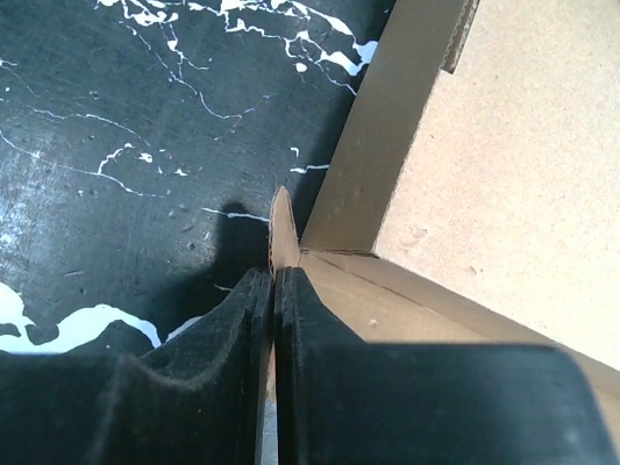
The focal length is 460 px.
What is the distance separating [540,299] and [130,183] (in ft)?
0.476

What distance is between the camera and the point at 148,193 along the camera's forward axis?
16.6 cm

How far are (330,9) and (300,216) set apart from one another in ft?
0.296

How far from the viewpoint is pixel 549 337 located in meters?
0.150

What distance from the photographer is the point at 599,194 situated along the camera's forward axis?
15.9 centimetres

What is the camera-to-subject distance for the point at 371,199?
144mm

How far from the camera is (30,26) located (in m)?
0.153

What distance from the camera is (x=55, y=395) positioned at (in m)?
0.037

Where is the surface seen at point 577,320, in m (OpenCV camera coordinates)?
(0.089, 0.029, 0.153)

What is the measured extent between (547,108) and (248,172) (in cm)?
10.8

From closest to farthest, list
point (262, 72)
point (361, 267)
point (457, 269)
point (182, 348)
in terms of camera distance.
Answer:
point (182, 348) → point (457, 269) → point (361, 267) → point (262, 72)

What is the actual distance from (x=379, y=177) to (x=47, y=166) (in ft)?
0.371

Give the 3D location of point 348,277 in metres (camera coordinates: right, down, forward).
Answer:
(0.016, 0.018, 0.187)

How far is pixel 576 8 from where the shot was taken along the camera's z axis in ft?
0.519

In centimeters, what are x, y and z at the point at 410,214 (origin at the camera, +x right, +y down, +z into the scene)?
(2.9, -0.5, 13.3)

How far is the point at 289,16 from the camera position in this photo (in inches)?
7.37

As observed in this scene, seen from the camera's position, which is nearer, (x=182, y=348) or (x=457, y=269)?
(x=182, y=348)

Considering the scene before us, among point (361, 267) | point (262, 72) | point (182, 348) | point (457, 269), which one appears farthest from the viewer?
point (262, 72)

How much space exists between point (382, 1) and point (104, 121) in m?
0.131

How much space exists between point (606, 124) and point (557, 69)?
0.028m

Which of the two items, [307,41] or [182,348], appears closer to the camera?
[182,348]

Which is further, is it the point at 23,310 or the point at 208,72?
the point at 208,72

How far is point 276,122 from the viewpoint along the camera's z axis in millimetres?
184
